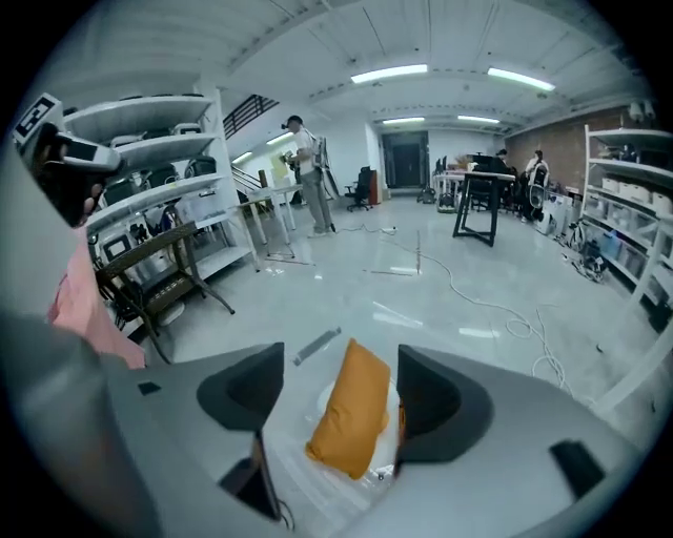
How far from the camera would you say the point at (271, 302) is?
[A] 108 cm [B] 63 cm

[A] 108 cm

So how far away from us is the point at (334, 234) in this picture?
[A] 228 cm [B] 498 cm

[A] 228 cm

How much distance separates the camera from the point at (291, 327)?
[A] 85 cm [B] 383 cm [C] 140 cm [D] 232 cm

[A] 85 cm

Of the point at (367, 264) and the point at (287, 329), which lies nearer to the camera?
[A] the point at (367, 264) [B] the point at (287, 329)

[B] the point at (287, 329)

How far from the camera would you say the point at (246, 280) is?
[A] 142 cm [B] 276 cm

[A] 142 cm

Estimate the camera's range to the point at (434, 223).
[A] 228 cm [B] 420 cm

[A] 228 cm

